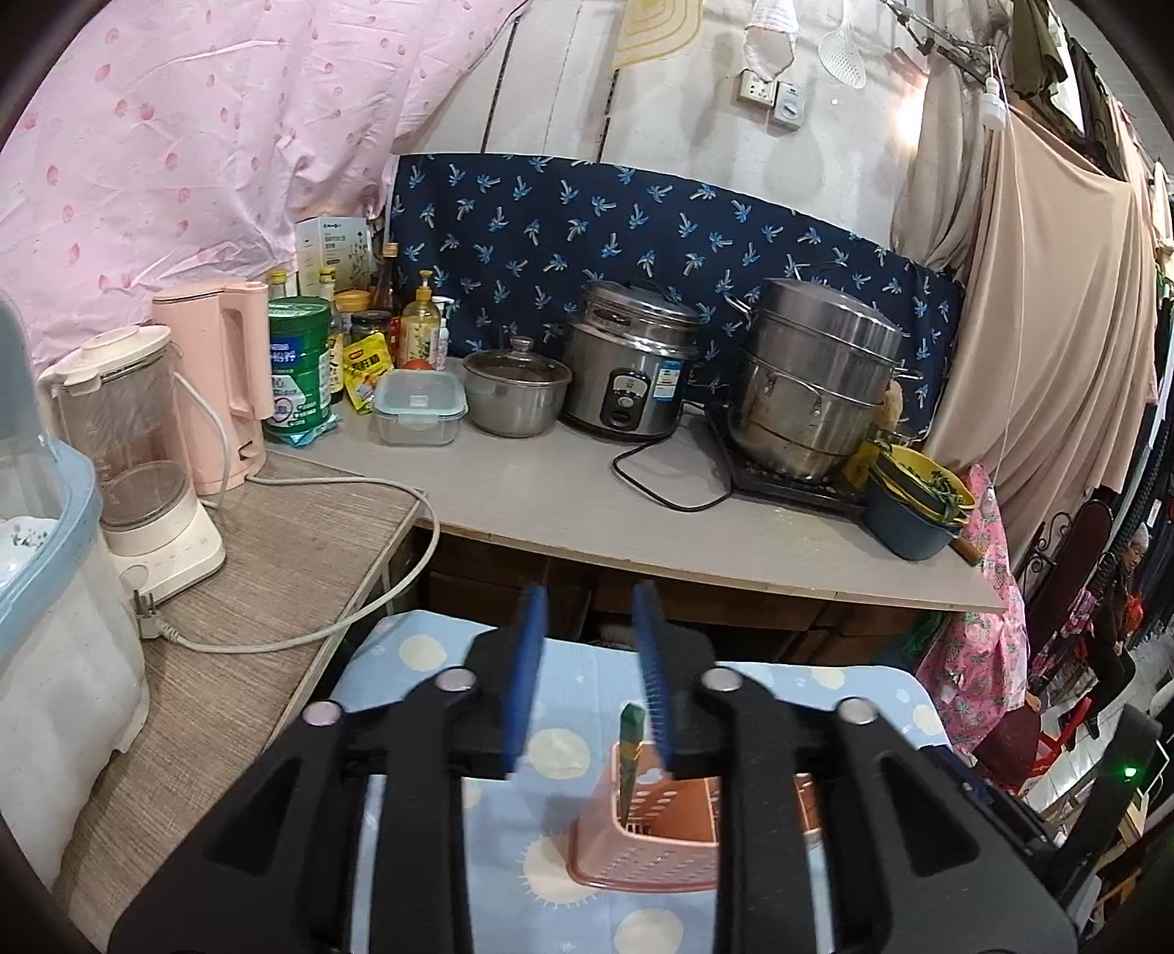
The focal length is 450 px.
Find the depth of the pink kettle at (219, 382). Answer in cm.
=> 36.6
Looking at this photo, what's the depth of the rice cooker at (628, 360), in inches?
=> 29.1
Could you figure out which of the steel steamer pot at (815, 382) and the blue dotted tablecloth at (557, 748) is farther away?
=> steel steamer pot
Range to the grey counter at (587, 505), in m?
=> 0.625
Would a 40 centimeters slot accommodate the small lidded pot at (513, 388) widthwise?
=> yes
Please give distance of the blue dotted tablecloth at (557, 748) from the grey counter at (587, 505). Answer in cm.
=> 34.7
